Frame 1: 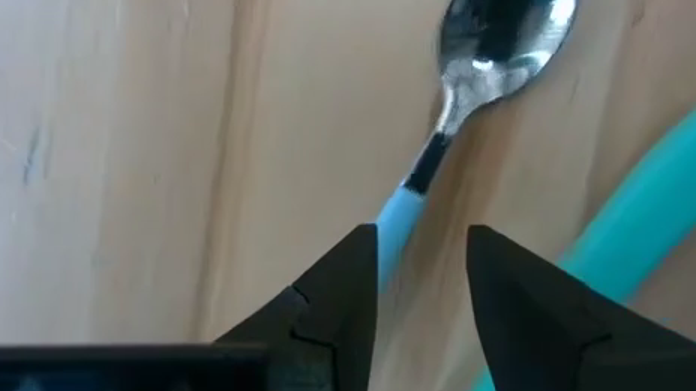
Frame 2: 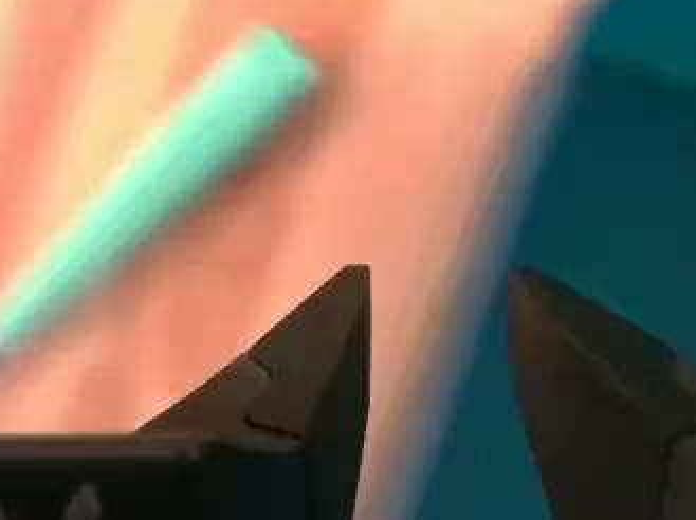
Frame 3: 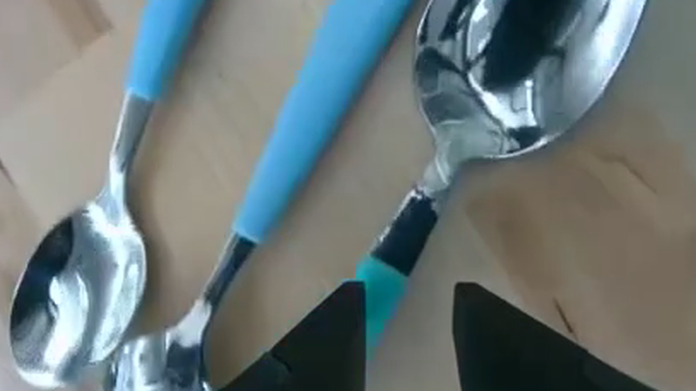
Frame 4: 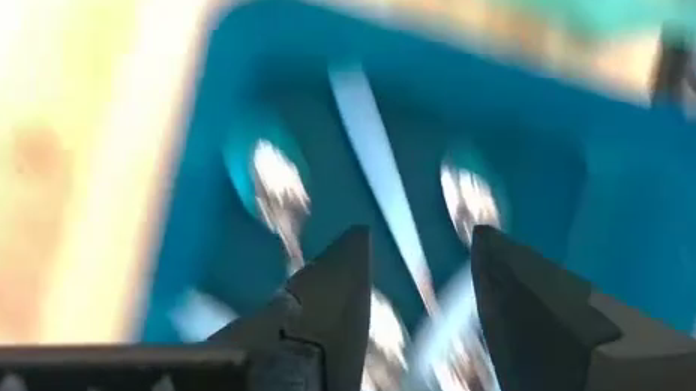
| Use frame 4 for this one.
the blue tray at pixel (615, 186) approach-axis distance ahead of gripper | 9.7cm. |
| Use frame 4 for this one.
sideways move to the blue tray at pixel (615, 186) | Right: 9.2cm. |
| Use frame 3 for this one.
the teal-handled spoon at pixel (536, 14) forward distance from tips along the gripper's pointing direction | 1.0cm. |
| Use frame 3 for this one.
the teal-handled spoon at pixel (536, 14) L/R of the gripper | Right. |
